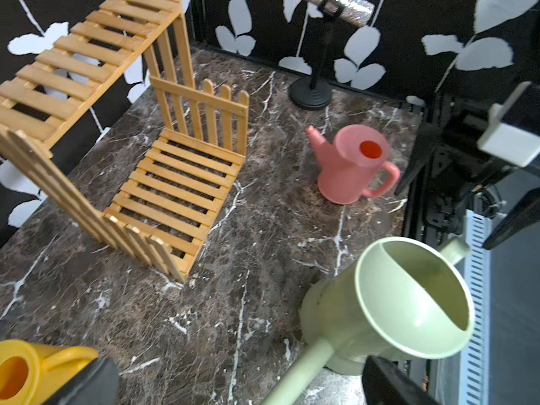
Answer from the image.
**From the camera's perspective, if the gripper moves sideways to knock the pale green watering can at (394, 309) aside, is the gripper side closest to the pale green watering can at (394, 309) its right or left?**
Right.

**If this photo were mirrored horizontally, on which side of the pale green watering can at (394, 309) would the gripper appear, left or right?**
Right.

**Reading the camera's view from left to right, is the gripper reached after the yellow watering can at (16, 373)?**
Yes.

